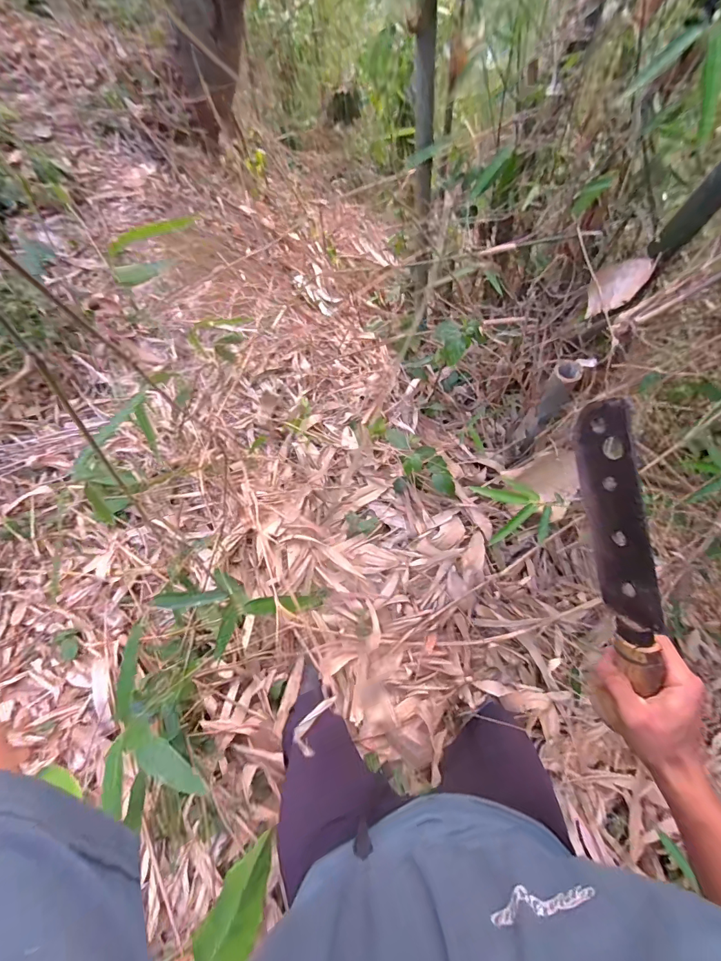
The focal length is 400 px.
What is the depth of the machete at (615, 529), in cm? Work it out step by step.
Opposite edges: (596, 400), (647, 697)
Actual span ≈ 27.8 cm
Apparent span = sqrt((647 - 596)^2 + (697 - 400)^2) = 301 px
Distance from the camera = focal length * actual span / apparent span = 400 * 27.8 / 301 = 36.9 cm
